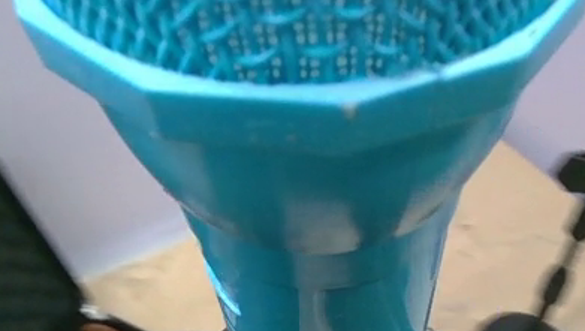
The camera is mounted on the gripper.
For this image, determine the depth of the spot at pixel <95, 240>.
78.7 cm.
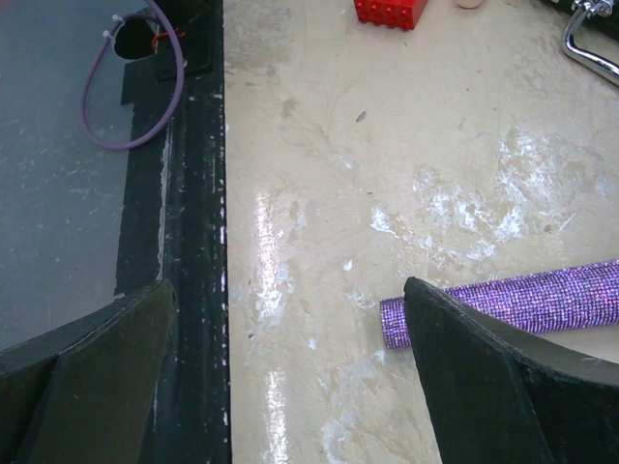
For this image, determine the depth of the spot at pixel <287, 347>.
33.9 cm.
